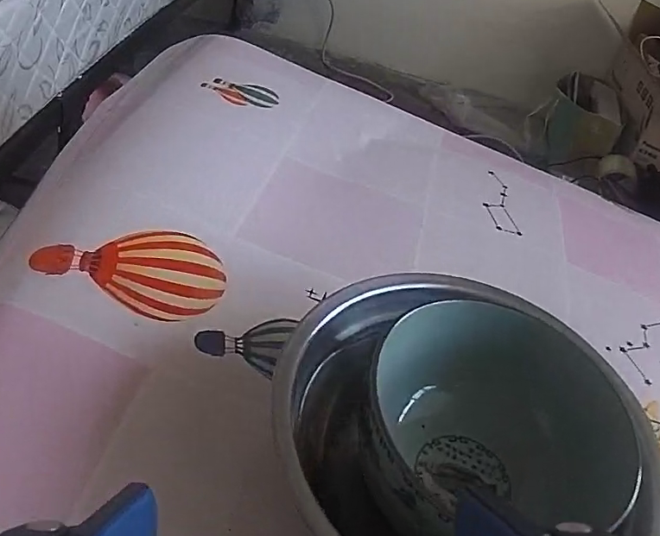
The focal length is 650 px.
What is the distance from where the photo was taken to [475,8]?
1635mm

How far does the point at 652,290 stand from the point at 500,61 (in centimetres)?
143.0

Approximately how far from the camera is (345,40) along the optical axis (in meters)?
1.757

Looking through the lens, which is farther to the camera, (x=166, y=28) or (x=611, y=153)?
(x=611, y=153)

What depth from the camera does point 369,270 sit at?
1.180 feet

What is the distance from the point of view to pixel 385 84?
5.618 feet

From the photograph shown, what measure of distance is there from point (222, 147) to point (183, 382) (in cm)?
18.6

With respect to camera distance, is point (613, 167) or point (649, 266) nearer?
point (649, 266)

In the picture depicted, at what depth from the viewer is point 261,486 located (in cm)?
24.0

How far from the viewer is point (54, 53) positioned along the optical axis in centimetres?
75.2

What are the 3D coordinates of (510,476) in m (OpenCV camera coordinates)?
(0.078, 0.088, 0.258)

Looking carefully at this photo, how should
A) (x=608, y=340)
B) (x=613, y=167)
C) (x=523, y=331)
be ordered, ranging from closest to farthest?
(x=523, y=331) < (x=608, y=340) < (x=613, y=167)

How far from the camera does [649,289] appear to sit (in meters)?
0.431

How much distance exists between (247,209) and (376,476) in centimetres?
20.2

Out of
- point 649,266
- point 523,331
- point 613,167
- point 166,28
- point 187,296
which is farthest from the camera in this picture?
point 613,167

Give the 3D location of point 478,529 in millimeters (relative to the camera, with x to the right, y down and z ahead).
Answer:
(30, 51, 119)

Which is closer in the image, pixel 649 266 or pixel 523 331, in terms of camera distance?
pixel 523 331

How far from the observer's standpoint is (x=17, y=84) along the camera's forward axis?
68.9cm

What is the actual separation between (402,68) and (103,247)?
1609 millimetres

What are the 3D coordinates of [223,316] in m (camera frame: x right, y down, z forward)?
(-0.051, 0.023, 0.303)

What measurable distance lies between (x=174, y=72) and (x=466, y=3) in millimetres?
1385

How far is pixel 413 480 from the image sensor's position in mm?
194

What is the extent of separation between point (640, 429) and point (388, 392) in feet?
0.387
